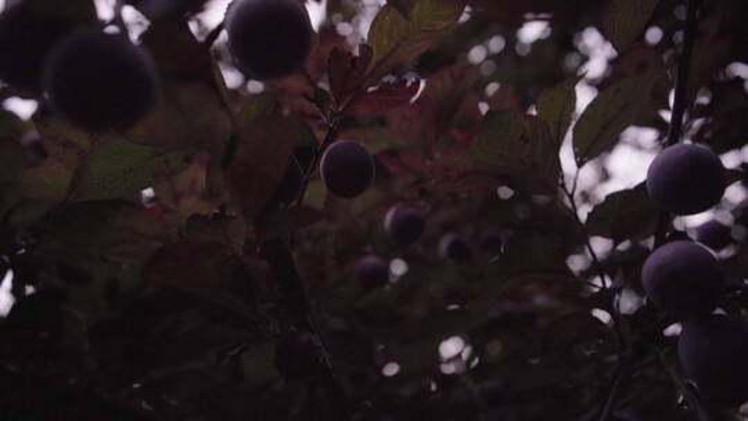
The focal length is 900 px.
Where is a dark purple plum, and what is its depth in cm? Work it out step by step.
Pixel: (100, 81)
Endpoints: (46, 63), (155, 97)
Span in pixels = √((155 - 46)² + (97 - 63)²) = 114 px
Physical span ≈ 3.4 cm
Depth = focal length × physical span / span in pixels = 900 × 3.4 / 114 = 26.8 cm
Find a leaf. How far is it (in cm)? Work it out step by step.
Pixel: (123, 169)
Endpoints: (72, 182), (189, 155)
Span in pixels = √((189 - 72)² + (182 - 155)²) = 120 px
Physical span ≈ 4.5 cm
Depth = focal length × physical span / span in pixels = 900 × 4.5 / 120 = 33.8 cm
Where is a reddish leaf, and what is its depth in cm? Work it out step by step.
Pixel: (384, 97)
Endpoints: (345, 111), (419, 85)
Span in pixels = √((419 - 345)² + (111 - 85)²) = 78 px
Physical span ≈ 3.5 cm
Depth = focal length × physical span / span in pixels = 900 × 3.5 / 78 = 40.4 cm
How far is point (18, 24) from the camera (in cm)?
27.6
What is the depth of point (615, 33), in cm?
38.3
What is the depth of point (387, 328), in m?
0.523
